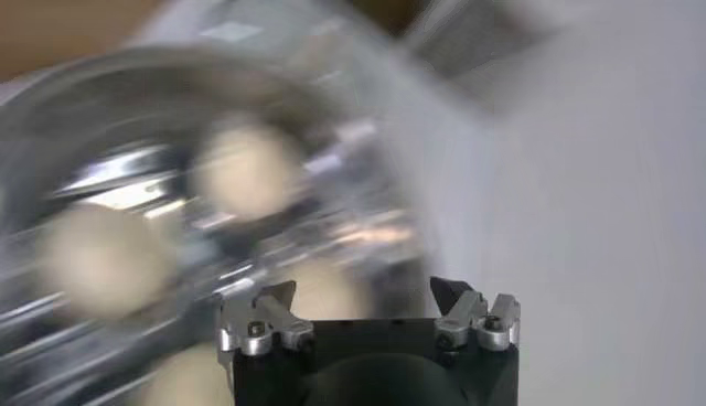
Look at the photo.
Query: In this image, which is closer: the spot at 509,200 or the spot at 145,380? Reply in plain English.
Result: Of the spot at 509,200 and the spot at 145,380, the lower depth value goes to the spot at 145,380.
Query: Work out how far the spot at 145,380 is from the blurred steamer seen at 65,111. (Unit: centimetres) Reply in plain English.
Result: Straight-line distance, the spot at 145,380 to the blurred steamer seen at 65,111: 18.3 cm.
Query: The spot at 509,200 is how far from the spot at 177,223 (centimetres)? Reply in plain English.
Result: A string stretched from the spot at 177,223 to the spot at 509,200 would measure 51.4 cm.
